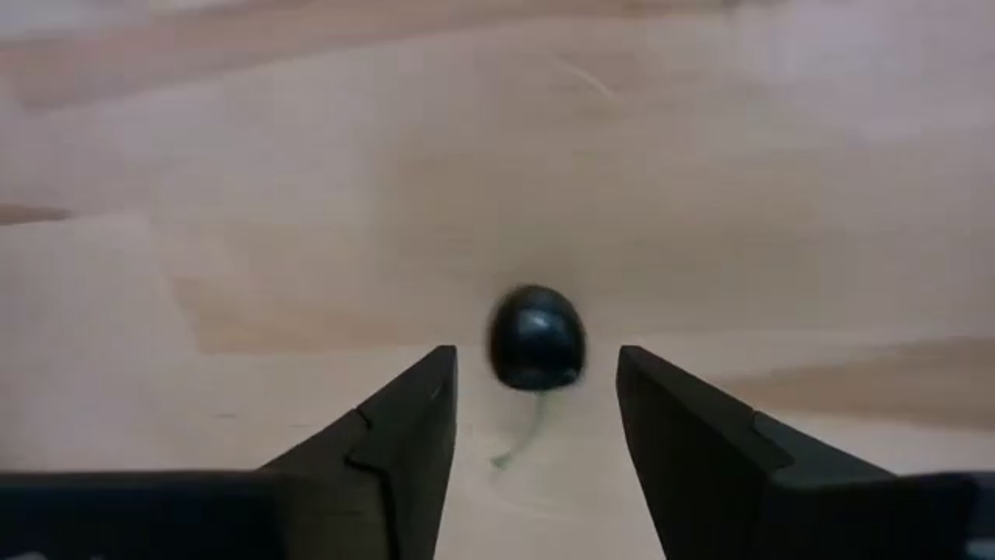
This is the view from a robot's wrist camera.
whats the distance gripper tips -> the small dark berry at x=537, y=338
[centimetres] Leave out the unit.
1.2
